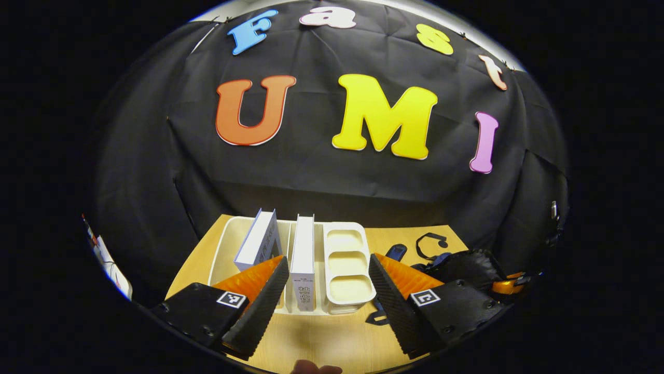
Prompt: Measure the straight-line distance from the cream bookshelf near (344, 308) to the point at (473, 185). In m, please. Roughly is fine.
Response: 0.77 m.

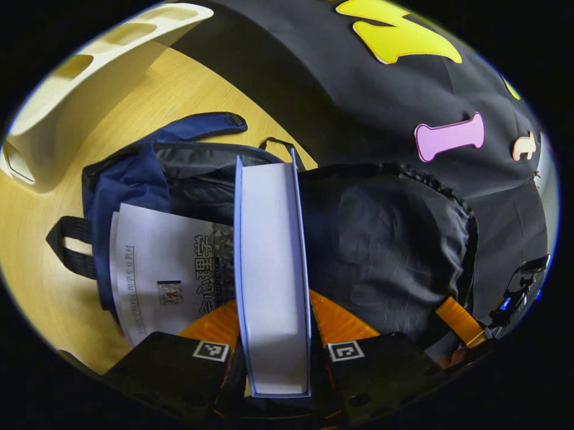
Prompt: Measure the straight-line distance from the thick book near (272, 263) to the open navy schoolbag near (140, 173). In m, please. Roughly is fine.
Response: 0.17 m.

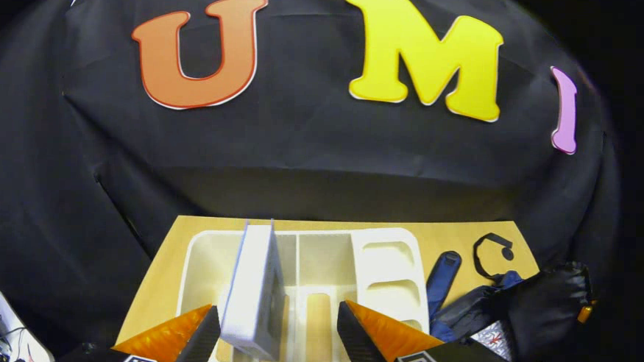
Prompt: Measure the straight-line distance from the cream bookshelf near (319, 288) to the point at (171, 163). In m, please. Roughly is fine.
Response: 0.46 m.

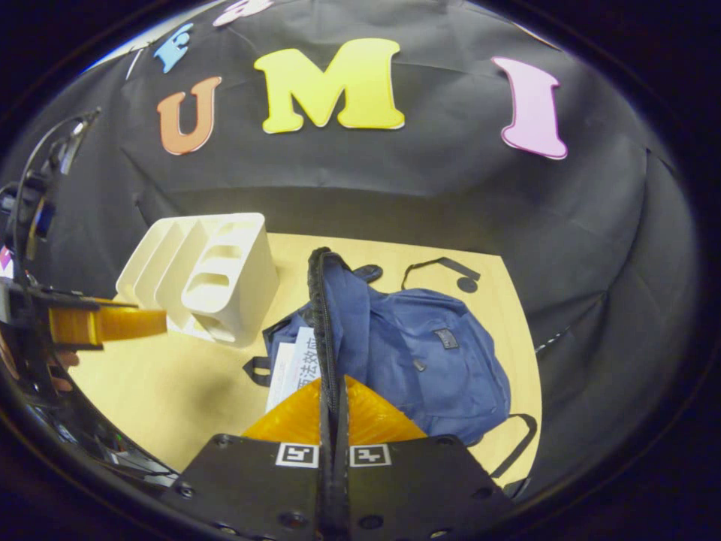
Prompt: Measure the straight-line distance from the bookshelf near (208, 274) to the books near (294, 361). In m, please. Roughly is fine.
Response: 0.23 m.

